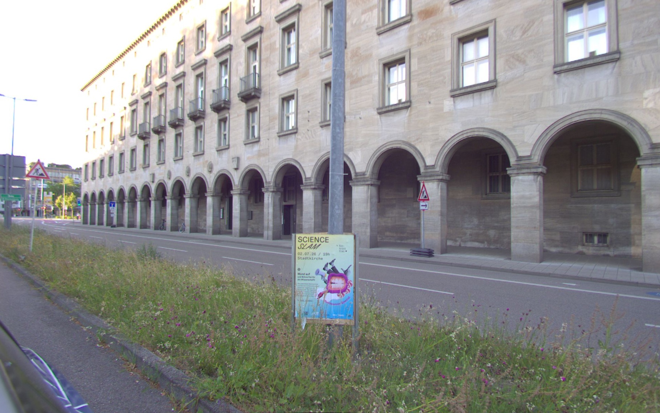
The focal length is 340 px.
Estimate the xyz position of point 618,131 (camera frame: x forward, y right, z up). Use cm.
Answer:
(1334, 1141, 277)

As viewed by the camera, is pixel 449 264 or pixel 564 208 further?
pixel 564 208

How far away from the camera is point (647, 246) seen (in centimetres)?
1042

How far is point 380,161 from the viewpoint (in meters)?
17.0

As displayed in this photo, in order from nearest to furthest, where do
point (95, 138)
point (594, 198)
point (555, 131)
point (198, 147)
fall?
1. point (555, 131)
2. point (594, 198)
3. point (198, 147)
4. point (95, 138)

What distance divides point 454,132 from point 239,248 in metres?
12.0

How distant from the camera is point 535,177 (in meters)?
12.1

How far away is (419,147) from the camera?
49.6 ft

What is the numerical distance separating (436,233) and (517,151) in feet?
14.2

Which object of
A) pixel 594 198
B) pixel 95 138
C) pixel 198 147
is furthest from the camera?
pixel 95 138

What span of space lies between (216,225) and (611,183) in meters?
24.0

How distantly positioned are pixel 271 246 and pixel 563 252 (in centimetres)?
1378

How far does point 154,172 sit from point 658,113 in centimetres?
3584

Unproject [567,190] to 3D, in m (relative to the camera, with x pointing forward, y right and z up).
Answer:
(14.41, 10.18, 0.60)

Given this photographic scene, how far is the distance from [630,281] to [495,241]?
7.04 metres

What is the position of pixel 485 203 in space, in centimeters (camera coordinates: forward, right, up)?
(1649, 773, 10)

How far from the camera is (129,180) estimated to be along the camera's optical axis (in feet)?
126

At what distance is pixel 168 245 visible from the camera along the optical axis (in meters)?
18.8

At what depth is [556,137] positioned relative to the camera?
40.0 feet

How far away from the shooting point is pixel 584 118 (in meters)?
11.3

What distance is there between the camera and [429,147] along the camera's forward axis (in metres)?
14.9

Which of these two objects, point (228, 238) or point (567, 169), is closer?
point (567, 169)

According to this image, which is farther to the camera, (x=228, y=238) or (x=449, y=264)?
(x=228, y=238)
